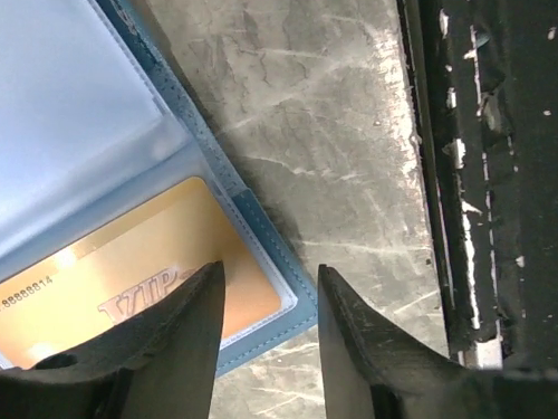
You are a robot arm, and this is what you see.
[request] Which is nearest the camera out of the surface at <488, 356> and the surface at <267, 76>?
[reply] surface at <267, 76>
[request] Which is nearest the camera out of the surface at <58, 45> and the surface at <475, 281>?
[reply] surface at <58, 45>
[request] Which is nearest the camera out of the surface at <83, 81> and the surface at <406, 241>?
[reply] surface at <83, 81>
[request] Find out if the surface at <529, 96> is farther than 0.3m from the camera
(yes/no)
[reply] No
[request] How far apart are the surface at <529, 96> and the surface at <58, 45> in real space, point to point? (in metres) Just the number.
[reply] 0.137
